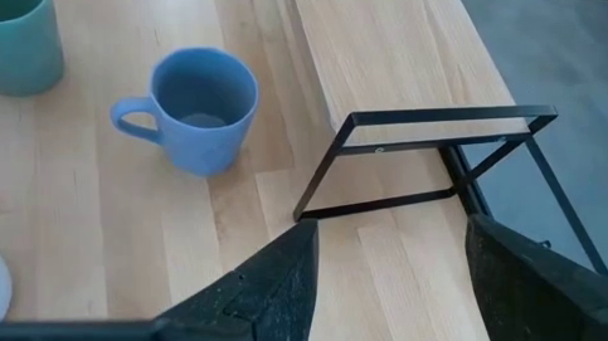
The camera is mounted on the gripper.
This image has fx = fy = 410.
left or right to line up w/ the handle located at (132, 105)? It's left for the handle located at (132, 105).
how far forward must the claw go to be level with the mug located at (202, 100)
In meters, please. It's 0.309m.
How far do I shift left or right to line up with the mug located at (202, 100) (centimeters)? That's 16.1cm left.
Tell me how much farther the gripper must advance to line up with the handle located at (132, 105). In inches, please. 9.0in.
